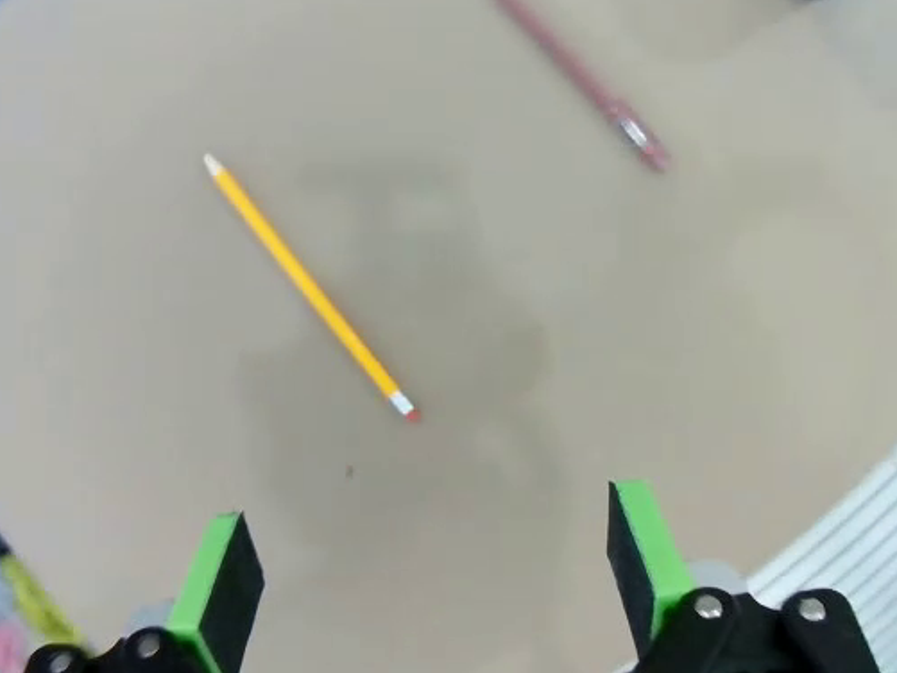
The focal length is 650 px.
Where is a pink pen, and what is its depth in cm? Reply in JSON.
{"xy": [615, 108], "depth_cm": 33.6}
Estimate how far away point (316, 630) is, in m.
0.383
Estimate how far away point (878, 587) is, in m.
0.529
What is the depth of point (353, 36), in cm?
33.3
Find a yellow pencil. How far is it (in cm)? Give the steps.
Location: (221, 174)
Opposite edges: (205, 156), (413, 420)
Size in the image = sqrt((413 - 205)^2 + (420 - 156)^2) = 336 px
True size ≈ 18.9 cm
Distance = focal length * true size / size in the image = 650 * 18.9 / 336 = 36.6 cm
